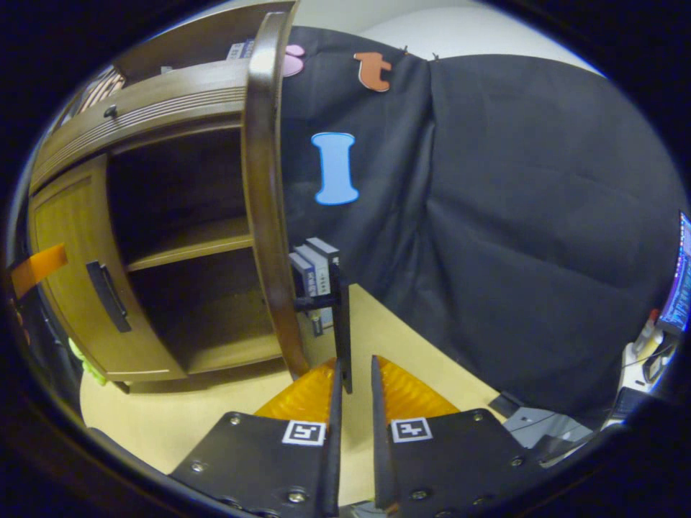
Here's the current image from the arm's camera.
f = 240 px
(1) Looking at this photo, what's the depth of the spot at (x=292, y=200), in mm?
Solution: 780 millimeters
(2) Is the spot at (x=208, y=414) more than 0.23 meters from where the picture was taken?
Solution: yes
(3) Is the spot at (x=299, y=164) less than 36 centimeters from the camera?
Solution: no
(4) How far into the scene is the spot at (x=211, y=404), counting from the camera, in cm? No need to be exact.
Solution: 35 centimeters
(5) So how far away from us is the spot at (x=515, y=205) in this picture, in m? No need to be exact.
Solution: 0.66 meters
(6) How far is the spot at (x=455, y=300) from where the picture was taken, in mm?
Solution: 946 millimeters
